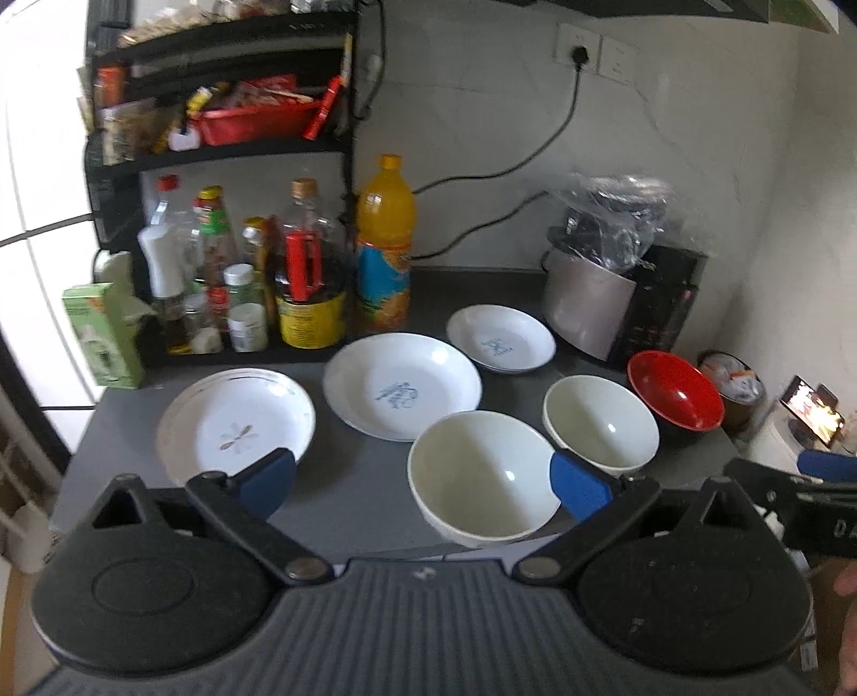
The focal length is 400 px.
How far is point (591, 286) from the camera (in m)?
0.567
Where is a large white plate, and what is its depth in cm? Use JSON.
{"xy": [401, 391], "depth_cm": 55.2}
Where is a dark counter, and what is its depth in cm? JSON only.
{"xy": [353, 482], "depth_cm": 43.3}
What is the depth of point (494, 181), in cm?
67.2
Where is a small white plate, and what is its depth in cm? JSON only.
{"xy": [501, 340], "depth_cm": 66.6}
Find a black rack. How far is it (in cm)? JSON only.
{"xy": [232, 152], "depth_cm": 40.5}
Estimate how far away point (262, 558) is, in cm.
6.0
